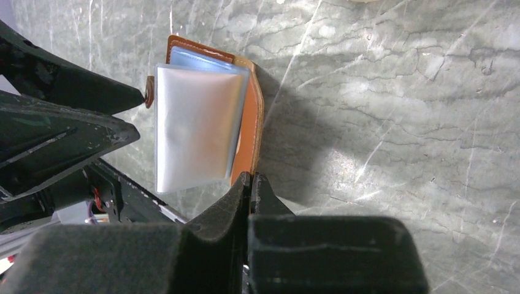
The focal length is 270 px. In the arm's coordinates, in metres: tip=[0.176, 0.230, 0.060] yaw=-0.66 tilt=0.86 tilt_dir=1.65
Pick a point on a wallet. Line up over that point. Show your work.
Wallet: at (203, 89)
Spot straight below the gripper: (302, 156)
Gap right in the picture ≈ -0.055 m
Gap up in the picture ≈ 0.047 m
Picture right, in the arm's axes = (cos(yaw), sin(yaw)) = (cos(-0.66), sin(-0.66)) = (0.790, -0.613)
Picture up, in the arm's axes = (-sin(yaw), cos(yaw)) = (0.613, 0.790)
Move = gap right × picture right + gap up × picture up = -0.055 × (0.790, -0.613) + 0.047 × (0.613, 0.790) = (-0.015, 0.071) m
Target = tip + move = (0.176, 0.230) + (-0.015, 0.071) = (0.161, 0.301) m
Length of the move = √((-0.015)² + 0.071²) = 0.073 m
Lined up before the move (within 0.02 m)? 0.073 ≥ 0.02, so no
